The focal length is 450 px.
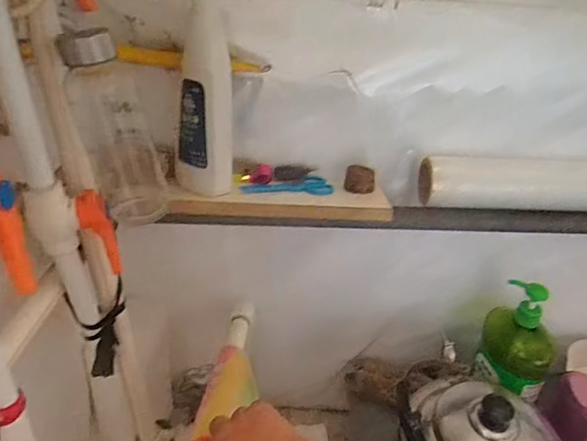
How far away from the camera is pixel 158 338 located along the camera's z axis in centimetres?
70.2

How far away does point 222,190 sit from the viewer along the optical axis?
0.561 metres

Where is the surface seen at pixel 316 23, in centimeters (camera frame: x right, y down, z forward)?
(2.8, -23.8, 54.5)

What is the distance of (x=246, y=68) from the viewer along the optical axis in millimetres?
562

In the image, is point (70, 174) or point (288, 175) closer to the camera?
point (70, 174)

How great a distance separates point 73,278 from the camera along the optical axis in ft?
1.546

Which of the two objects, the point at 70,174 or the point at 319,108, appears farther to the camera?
the point at 319,108

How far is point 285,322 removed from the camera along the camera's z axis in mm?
858

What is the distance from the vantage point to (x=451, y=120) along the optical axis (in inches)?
23.35

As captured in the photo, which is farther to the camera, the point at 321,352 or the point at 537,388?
the point at 321,352

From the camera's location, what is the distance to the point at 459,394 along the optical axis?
1.988 feet

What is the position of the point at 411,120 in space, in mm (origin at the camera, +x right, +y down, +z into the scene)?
(160, -135, 602)

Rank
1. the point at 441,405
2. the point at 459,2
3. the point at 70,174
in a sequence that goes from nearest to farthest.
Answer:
the point at 70,174, the point at 459,2, the point at 441,405

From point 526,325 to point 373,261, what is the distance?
26.2 centimetres

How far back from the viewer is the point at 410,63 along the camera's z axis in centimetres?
56.7

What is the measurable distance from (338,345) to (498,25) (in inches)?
22.81

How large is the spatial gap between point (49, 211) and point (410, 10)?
1.483ft

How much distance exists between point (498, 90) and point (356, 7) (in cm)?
20.8

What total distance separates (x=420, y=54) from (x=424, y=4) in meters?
0.057

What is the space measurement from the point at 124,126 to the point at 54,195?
8.4 cm

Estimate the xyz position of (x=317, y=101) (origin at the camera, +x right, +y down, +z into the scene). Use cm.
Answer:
(3.2, -15.5, 59.0)

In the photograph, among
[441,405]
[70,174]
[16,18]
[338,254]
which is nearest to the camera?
[16,18]

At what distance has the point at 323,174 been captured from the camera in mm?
643
